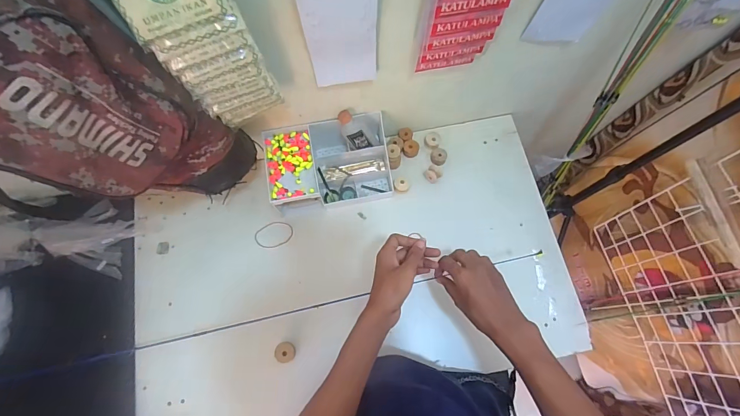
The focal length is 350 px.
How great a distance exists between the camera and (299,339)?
2.216 feet

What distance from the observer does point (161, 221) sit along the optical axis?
2.352ft

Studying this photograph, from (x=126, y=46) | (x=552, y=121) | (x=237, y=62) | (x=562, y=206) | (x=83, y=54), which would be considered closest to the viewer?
(x=83, y=54)

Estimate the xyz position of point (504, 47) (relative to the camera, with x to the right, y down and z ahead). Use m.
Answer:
(0.223, -0.265, 0.587)

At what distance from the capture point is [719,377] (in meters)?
0.685

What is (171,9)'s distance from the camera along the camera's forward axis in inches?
13.20

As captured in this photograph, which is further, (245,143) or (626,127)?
(626,127)

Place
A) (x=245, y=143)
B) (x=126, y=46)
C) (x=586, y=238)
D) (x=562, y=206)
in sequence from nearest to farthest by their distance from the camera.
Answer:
(x=126, y=46) < (x=245, y=143) < (x=562, y=206) < (x=586, y=238)

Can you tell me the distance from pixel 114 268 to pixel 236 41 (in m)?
0.541

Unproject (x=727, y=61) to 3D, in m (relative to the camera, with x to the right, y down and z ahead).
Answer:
(0.646, -0.264, 0.639)

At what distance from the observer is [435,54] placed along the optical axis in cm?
53.4

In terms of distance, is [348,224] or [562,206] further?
[562,206]

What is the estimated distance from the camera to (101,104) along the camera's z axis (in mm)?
346

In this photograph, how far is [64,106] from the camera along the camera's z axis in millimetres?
318

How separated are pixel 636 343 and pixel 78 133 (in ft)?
3.963

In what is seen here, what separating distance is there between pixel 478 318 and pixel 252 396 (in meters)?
0.434

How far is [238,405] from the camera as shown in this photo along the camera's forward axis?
2.063 feet

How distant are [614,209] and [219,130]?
103.1cm

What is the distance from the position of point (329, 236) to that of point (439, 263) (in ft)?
0.859

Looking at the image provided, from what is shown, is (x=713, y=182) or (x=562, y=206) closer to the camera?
(x=713, y=182)

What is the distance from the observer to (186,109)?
1.397 ft

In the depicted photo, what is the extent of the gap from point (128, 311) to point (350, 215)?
0.456 metres

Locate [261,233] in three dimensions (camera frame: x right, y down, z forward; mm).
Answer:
(-217, 50, 708)
